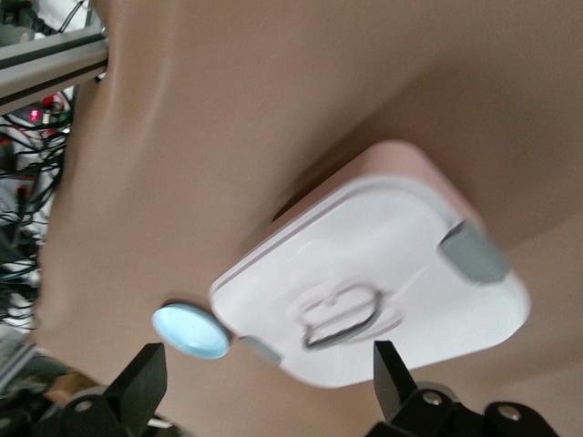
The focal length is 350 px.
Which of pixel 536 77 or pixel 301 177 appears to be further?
pixel 301 177

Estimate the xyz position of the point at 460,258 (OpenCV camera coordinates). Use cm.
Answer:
(14.5, 3.3, 30.4)

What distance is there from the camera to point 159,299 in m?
0.78

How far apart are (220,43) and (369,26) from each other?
0.17m

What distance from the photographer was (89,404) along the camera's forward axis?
10.4 centimetres

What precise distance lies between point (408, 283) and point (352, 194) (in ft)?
0.36

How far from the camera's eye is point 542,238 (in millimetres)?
447

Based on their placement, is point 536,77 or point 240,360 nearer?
point 536,77

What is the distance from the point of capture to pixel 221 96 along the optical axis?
445 mm

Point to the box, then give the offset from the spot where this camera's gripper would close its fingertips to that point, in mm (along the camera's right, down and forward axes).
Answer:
(382,273), offset (98, -7, 183)

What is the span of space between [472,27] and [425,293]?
0.856 ft

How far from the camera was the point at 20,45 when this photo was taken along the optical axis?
1.165ft

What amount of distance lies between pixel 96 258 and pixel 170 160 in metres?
0.37

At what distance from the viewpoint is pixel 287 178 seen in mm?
496

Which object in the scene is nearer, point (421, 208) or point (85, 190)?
point (421, 208)

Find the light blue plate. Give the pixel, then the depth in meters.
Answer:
[191, 331], 0.813 meters

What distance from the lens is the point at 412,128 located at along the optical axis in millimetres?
408

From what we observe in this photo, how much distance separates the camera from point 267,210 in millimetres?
541

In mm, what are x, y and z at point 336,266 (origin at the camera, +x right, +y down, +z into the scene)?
(44, 47, 358)
